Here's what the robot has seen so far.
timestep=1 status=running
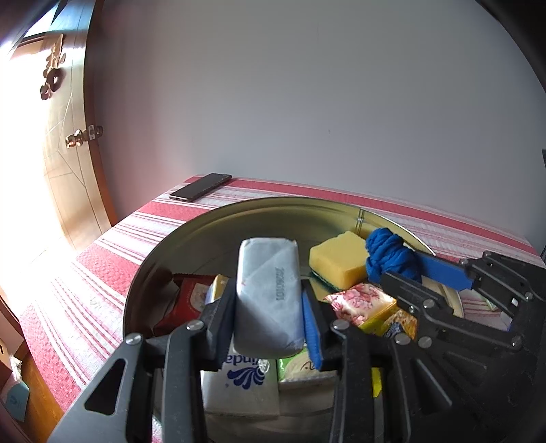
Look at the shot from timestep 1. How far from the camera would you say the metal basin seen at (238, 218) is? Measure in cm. 24.3
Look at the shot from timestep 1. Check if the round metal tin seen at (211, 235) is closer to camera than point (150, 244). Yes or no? Yes.
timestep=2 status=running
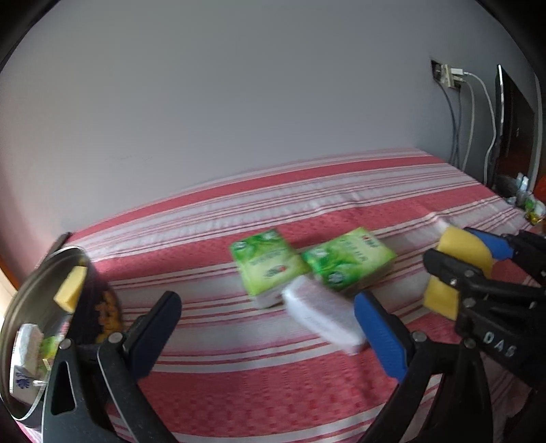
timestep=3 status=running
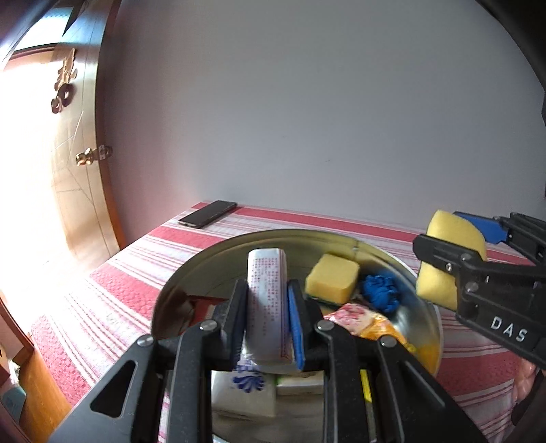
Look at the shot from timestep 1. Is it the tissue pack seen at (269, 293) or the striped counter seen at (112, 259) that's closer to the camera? tissue pack
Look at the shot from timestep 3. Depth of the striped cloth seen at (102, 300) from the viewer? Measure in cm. 23.0
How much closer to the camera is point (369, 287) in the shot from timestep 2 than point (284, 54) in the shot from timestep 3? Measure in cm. 20.1
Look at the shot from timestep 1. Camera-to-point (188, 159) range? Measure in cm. 55.8
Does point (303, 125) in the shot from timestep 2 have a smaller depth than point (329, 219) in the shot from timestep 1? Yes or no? No.
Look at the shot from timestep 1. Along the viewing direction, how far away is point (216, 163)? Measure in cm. 53.8
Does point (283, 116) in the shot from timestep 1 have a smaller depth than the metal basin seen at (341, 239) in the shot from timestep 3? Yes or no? No.
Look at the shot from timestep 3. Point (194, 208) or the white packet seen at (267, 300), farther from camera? point (194, 208)
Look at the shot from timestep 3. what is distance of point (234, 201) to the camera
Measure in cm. 58.9
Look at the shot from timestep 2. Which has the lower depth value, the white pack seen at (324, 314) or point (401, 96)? white pack seen at (324, 314)
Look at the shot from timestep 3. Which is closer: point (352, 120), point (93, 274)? point (93, 274)
